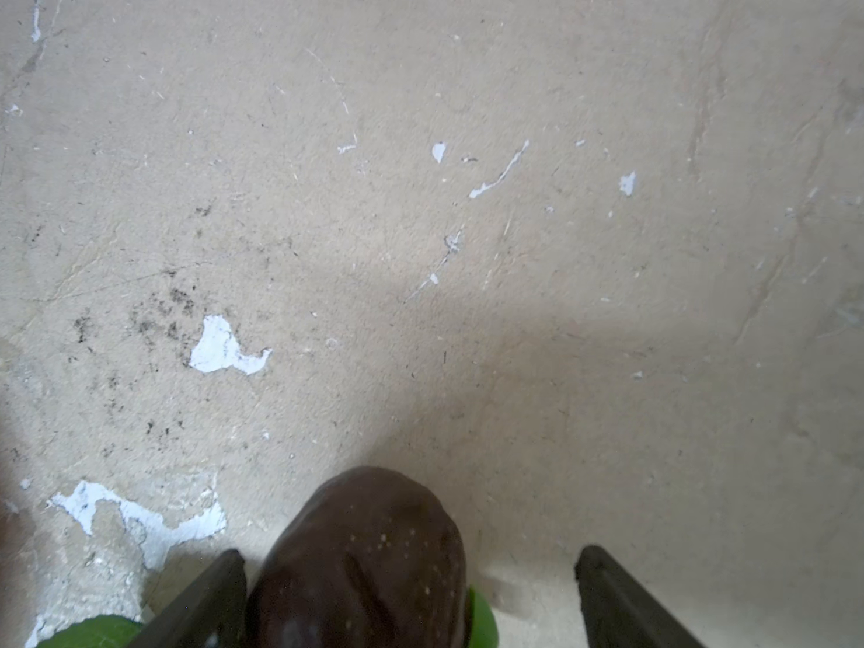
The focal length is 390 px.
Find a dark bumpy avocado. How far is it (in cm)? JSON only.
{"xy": [356, 616], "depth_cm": 8.3}
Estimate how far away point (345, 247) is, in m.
0.15
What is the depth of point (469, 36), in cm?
16.0
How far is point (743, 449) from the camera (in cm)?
13.2
